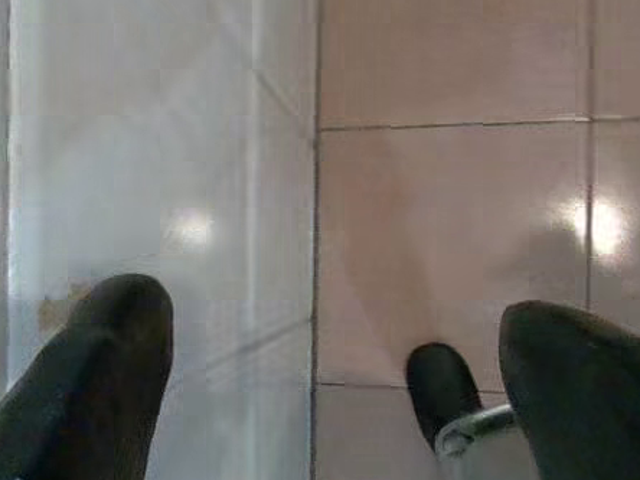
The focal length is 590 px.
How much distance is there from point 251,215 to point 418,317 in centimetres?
27.7

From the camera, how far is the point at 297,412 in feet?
1.916

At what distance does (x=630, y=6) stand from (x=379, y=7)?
0.839ft

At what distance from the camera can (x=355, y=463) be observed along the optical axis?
63.9 centimetres

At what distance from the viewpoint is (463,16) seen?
0.642 m

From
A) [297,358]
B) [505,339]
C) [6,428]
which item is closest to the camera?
[6,428]

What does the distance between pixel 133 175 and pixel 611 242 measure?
0.527m

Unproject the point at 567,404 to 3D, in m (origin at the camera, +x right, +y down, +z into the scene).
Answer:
(0.034, 0.023, 0.081)

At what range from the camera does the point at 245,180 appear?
419 millimetres

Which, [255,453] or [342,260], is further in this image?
[342,260]

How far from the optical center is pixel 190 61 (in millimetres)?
322

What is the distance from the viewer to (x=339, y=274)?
0.648m

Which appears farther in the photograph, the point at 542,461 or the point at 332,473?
the point at 332,473

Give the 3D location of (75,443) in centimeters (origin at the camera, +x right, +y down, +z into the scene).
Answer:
(-2.6, 2.2, 6.2)

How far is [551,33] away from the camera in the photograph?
2.068ft

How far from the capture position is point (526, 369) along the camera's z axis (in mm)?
95

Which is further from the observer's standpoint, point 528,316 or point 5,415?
point 528,316

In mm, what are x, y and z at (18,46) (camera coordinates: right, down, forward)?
(-94, -60, 184)

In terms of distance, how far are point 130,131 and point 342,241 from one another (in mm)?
414

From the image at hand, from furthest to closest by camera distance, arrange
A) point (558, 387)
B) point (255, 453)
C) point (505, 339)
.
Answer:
point (255, 453), point (505, 339), point (558, 387)

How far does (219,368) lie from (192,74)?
0.178 m

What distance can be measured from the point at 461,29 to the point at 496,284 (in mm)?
275

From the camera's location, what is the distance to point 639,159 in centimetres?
61.5
